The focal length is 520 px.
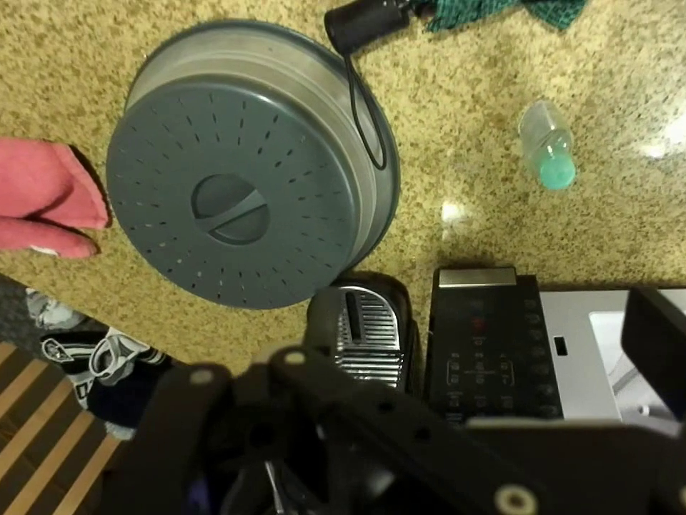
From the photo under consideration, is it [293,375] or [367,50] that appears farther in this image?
[367,50]

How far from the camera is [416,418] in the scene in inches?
3.48

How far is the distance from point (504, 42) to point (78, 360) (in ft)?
2.857

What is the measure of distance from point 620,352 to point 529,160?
233 millimetres

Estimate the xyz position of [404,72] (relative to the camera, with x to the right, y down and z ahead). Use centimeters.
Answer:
(5.1, -15.4, 43.4)

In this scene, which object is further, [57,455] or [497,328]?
[57,455]

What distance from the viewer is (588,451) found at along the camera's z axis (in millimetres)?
87

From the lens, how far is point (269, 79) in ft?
1.304

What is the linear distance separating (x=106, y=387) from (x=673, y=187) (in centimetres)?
86.8

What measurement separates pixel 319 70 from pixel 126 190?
0.186 meters

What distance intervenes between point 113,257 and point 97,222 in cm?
5.0

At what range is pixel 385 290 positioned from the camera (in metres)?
0.500

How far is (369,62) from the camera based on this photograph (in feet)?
1.428

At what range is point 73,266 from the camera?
0.623 meters

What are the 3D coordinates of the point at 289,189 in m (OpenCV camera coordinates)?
(-0.041, -0.053, 0.420)

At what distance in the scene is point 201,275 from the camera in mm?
487

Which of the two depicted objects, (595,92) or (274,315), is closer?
(595,92)

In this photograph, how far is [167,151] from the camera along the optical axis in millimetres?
423

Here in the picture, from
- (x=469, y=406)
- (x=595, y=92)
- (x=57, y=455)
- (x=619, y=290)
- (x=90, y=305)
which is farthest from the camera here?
(x=57, y=455)

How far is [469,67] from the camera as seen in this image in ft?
1.380

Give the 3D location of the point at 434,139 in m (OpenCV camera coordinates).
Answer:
(0.082, -0.105, 0.459)

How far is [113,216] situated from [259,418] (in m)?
0.516

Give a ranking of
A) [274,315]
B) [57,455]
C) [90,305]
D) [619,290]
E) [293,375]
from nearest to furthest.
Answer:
[293,375] < [619,290] < [274,315] < [90,305] < [57,455]
